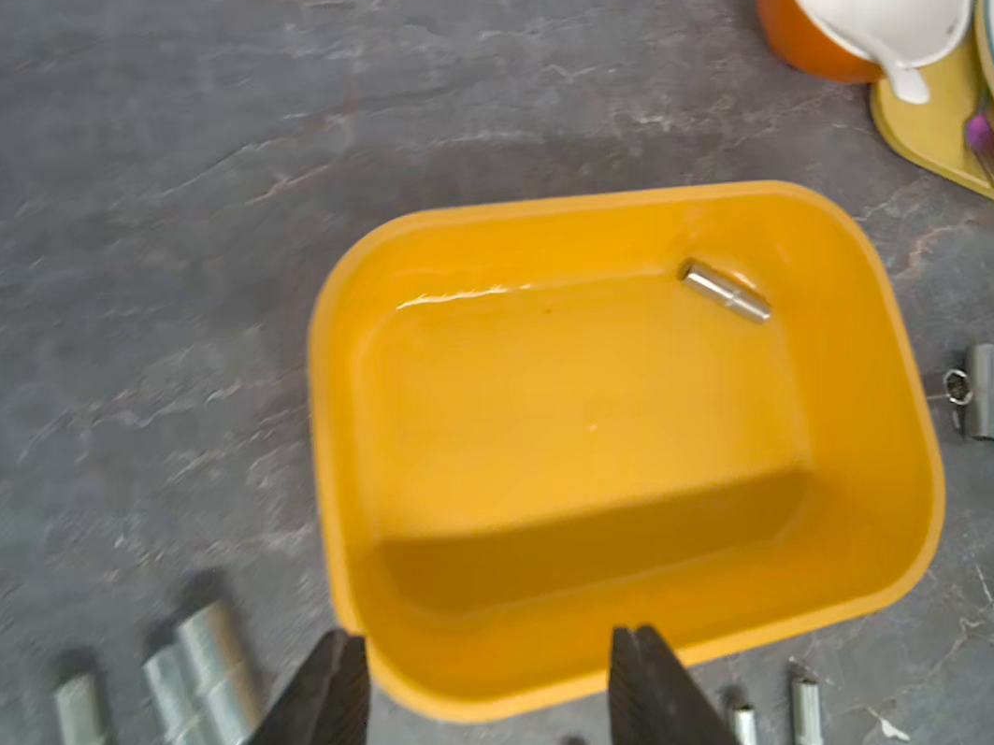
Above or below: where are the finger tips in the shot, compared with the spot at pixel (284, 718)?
above
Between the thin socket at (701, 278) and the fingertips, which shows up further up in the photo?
the thin socket at (701, 278)
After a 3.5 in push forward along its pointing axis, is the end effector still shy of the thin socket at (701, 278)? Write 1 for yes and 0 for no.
1
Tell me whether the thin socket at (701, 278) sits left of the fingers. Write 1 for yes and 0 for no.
0
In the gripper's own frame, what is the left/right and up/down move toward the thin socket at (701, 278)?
4.3 in right and 1.8 in down
